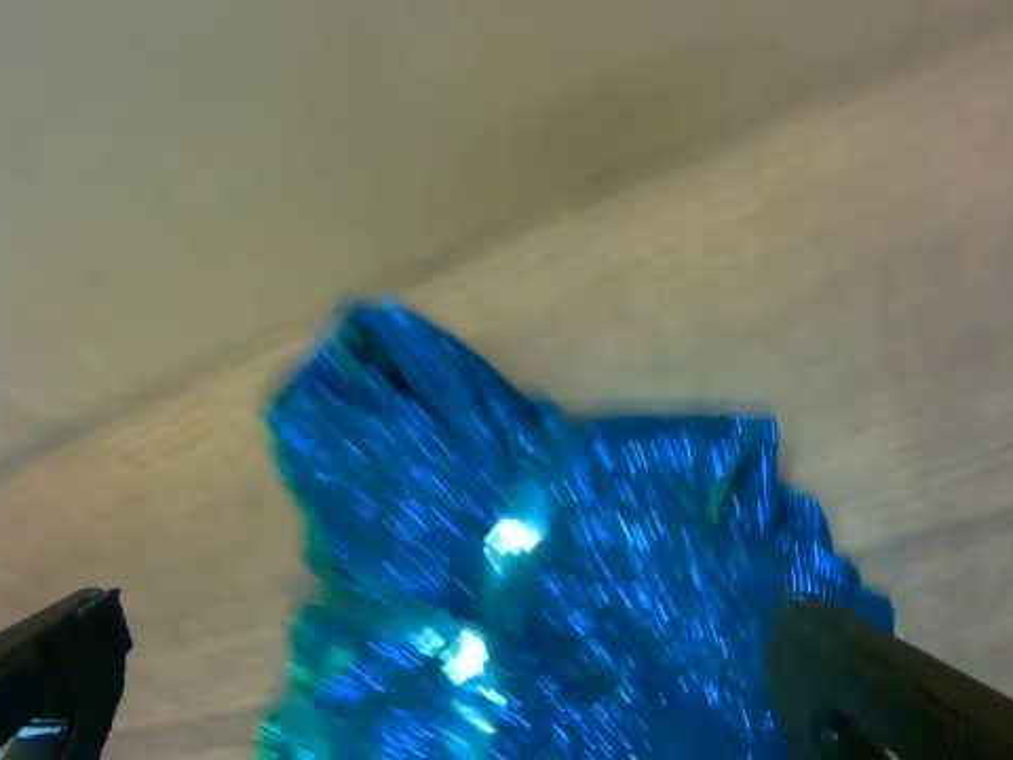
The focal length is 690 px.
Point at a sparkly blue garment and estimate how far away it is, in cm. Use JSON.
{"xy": [560, 558], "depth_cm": 17.9}
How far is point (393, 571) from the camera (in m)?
0.197
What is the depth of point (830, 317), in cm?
24.0
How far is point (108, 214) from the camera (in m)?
0.268
